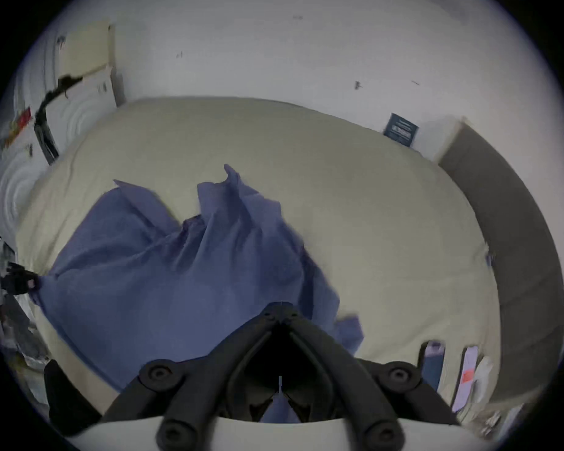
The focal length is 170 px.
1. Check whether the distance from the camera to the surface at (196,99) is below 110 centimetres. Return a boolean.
True
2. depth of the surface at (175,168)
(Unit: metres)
Approximately 0.316 metres.
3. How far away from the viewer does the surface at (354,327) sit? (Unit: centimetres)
Approximately 19.1 centimetres.
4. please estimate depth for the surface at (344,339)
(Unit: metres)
Approximately 0.181 metres.
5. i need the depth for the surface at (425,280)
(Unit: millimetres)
Approximately 247 millimetres.
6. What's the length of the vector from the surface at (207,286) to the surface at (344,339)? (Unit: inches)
Approximately 7.3 inches.
